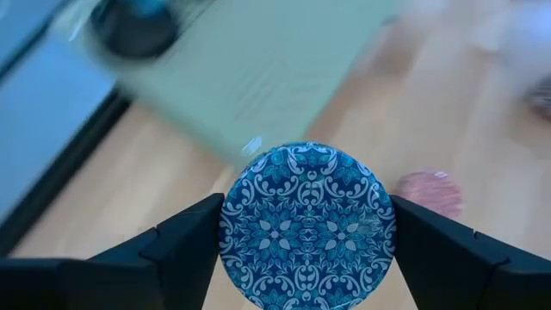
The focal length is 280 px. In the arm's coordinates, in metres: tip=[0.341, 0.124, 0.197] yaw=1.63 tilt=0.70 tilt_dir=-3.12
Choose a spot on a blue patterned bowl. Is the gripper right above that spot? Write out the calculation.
Blue patterned bowl: pixel (307, 226)
Going straight down, the gripper lands at: (303, 206)
Error right in the image ~ -0.001 m
Error up in the image ~ -0.009 m
Image right, in the arm's axes = (cos(yaw), sin(yaw)) = (cos(1.63), sin(1.63)) = (-0.059, 0.998)
Image up, in the arm's axes = (-sin(yaw), cos(yaw)) = (-0.998, -0.059)
Move = error right * image right + error up * image up = -0.001 * (-0.059, 0.998) + (-0.009) * (-0.998, -0.059) = (0.009, 0.000) m
New position = tip + move = (0.341, 0.124) + (0.009, 0.000) = (0.350, 0.124) m
Distance to move = sqrt(0.009**2 + 0.000**2) = 0.009 m
Lined up (within 0.02 m)? 0.009 < 0.02, so yes
